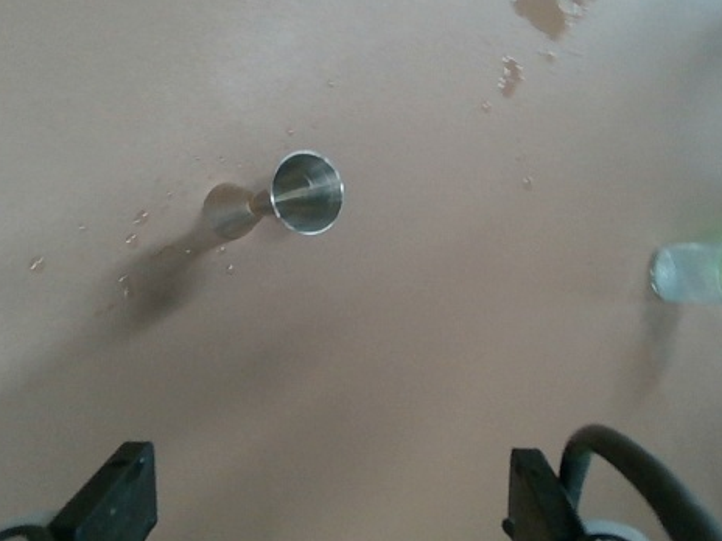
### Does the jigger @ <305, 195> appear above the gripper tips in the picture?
Yes.

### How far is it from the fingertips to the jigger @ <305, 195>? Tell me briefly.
216 millimetres away.

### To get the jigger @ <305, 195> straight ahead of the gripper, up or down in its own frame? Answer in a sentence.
Go up.

